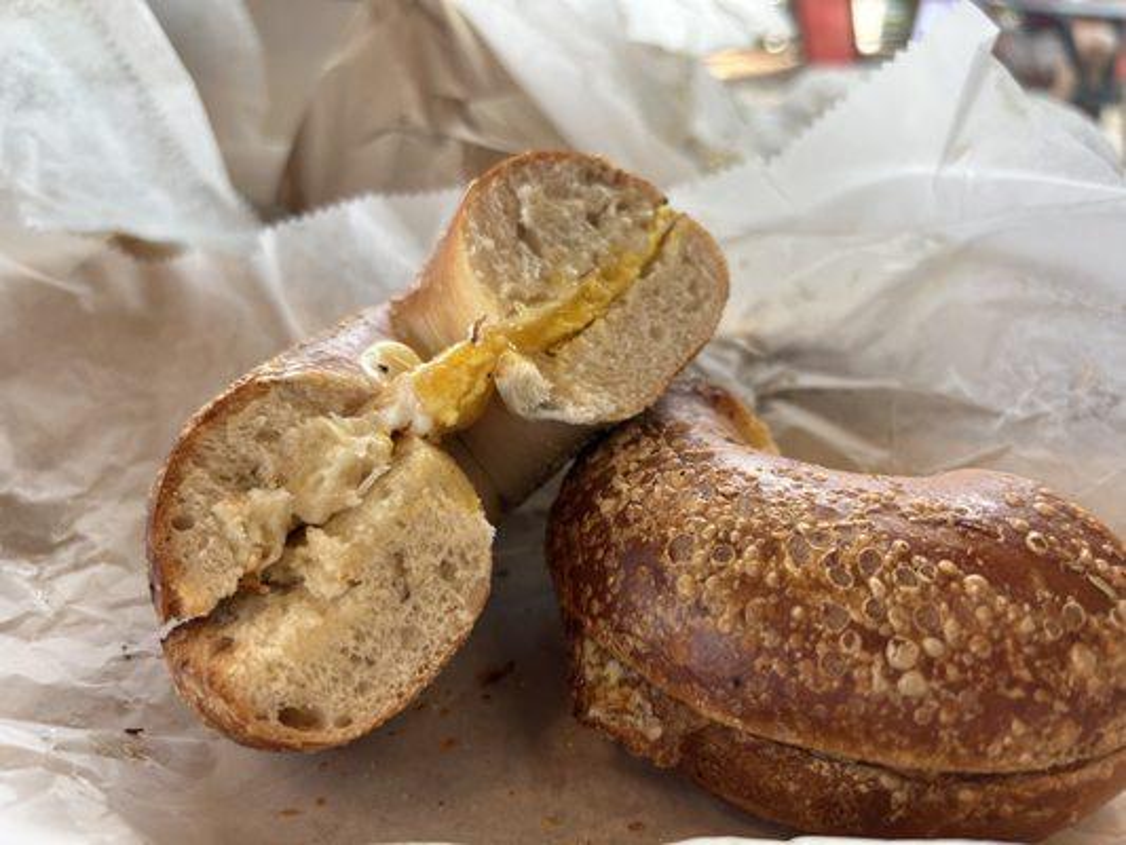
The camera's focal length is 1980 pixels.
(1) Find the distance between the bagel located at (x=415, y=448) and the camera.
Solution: Roughly 303 millimetres.
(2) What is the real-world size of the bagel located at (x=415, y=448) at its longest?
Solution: Around 105 millimetres, longest side.
